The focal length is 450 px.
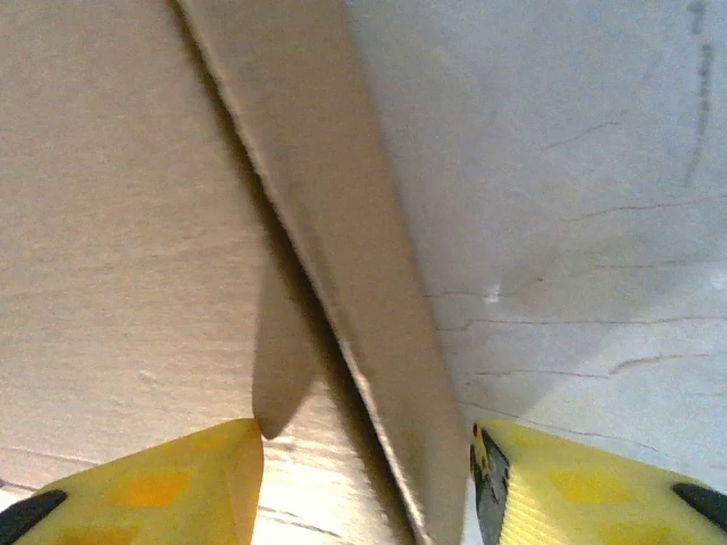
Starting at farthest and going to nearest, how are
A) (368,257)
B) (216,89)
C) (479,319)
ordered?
(479,319) → (368,257) → (216,89)

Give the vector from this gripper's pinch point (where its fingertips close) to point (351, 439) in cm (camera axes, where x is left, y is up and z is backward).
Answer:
(0.3, 0.0, 0.0)

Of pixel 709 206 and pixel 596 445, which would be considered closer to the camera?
pixel 709 206

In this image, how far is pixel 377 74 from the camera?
0.088m

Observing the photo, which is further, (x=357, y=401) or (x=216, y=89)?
(x=357, y=401)

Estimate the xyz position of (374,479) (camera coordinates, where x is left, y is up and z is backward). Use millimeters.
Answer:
(-4, -46, -98)

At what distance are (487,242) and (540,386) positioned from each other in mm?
43

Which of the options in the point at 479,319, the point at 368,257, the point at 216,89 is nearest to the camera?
the point at 216,89

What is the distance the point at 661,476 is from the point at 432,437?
0.177 feet

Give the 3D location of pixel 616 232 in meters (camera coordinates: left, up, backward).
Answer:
(-0.051, 0.008, -0.088)

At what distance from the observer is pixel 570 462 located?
0.070 meters

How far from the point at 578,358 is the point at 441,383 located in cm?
3.4

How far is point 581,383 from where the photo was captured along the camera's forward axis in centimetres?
10.9

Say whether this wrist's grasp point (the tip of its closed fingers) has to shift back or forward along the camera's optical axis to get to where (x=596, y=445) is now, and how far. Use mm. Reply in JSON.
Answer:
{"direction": "forward", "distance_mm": 25}

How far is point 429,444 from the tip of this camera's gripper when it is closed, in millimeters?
25

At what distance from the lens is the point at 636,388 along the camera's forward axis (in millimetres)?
105

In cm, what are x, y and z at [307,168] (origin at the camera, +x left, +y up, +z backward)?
(0.8, 1.7, -7.4)

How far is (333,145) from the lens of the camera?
0.080m

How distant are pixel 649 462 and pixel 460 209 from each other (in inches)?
3.32

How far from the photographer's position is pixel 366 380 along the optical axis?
3.44 inches

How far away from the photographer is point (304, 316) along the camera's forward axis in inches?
3.17

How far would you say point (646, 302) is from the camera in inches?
3.66

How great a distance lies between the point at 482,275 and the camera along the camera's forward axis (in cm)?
10.3

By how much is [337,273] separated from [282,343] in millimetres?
18

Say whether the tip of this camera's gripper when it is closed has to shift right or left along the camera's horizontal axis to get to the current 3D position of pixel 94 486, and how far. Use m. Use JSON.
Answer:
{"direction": "left", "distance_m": 0.041}

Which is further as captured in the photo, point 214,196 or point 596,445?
point 596,445

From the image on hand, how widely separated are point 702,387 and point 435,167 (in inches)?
3.04
